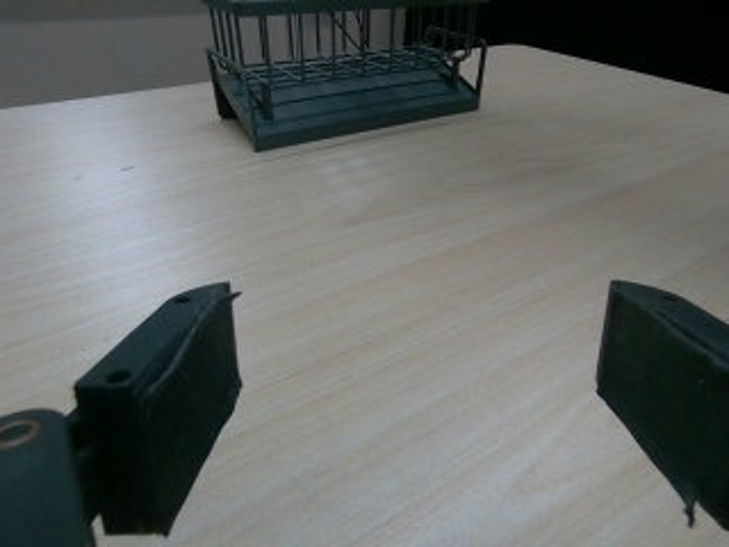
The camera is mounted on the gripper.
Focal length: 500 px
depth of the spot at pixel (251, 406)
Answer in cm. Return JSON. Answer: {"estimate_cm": 18.6}
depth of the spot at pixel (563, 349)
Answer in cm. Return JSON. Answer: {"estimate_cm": 21.2}
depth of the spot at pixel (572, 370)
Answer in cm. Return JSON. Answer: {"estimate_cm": 20.2}
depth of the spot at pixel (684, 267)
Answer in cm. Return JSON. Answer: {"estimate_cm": 26.5}
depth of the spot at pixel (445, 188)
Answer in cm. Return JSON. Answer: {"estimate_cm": 34.2}
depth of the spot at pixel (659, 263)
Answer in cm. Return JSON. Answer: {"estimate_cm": 26.9}
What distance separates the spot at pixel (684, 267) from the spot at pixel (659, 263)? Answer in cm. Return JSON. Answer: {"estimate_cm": 1.3}
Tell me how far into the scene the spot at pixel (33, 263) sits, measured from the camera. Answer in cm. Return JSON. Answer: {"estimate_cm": 26.1}
